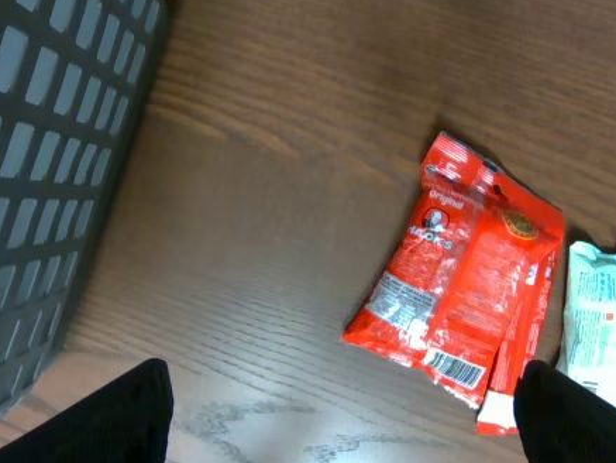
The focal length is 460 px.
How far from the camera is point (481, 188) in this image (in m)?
0.319

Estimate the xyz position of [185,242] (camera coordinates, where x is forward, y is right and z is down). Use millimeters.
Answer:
(358, -93, 8)

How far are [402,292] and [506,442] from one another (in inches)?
5.82

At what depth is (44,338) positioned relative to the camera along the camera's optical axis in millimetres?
317

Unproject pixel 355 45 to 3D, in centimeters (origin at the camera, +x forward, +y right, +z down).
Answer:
(34.5, 3.7, -14.1)

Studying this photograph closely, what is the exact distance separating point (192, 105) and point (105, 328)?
0.604ft

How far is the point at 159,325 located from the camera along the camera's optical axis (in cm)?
36.1

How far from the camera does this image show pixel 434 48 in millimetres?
339

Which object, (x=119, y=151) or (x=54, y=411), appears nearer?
(x=119, y=151)

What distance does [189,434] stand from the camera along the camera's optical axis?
1.182 ft

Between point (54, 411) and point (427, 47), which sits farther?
point (54, 411)

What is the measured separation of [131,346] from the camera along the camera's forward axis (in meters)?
0.363

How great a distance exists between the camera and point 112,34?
26.3 cm

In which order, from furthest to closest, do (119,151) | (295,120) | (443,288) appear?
(295,120) > (119,151) > (443,288)

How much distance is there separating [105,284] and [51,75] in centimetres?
18.5

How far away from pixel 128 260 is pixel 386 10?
0.902ft

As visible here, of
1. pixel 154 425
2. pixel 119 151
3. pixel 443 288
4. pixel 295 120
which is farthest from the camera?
pixel 295 120

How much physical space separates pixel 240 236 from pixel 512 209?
201 millimetres

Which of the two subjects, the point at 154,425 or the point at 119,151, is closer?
the point at 154,425

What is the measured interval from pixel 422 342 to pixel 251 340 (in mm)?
129

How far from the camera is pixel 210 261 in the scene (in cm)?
35.6

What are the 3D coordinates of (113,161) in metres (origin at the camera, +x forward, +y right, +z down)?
(0.325, -0.134, -0.048)

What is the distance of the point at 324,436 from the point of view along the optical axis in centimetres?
35.1
